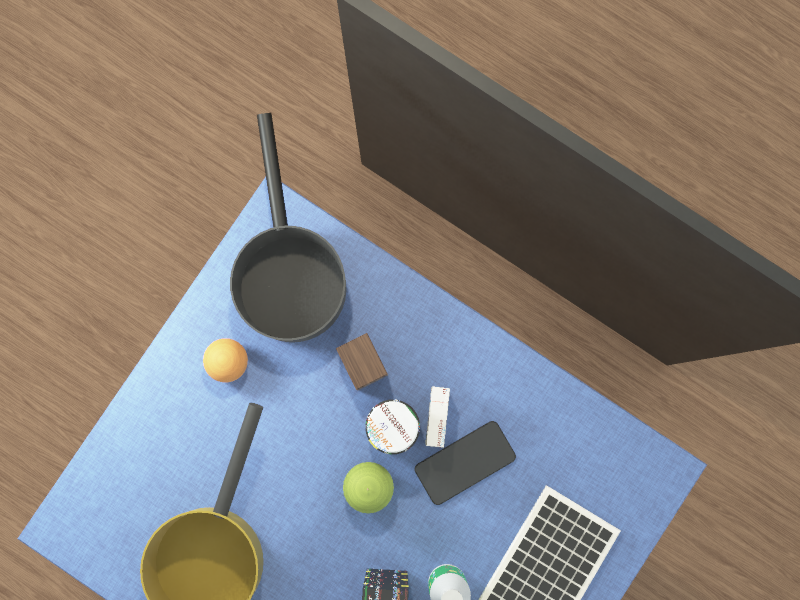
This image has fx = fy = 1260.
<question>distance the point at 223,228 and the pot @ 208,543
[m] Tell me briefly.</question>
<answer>roughly 1.11 metres</answer>
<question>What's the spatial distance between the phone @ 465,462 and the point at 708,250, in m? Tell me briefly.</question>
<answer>Roughly 0.49 metres in a straight line.</answer>
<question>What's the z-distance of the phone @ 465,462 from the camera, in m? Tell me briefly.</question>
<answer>Maybe 1.91 metres.</answer>
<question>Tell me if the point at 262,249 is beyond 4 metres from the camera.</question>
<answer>No</answer>
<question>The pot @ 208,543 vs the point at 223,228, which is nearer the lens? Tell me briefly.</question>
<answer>The pot @ 208,543, I think.</answer>
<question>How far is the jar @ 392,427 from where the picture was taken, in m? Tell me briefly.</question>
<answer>About 1.82 metres.</answer>
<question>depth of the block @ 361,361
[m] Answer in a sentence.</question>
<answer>It's roughly 1.86 metres from the lens.</answer>
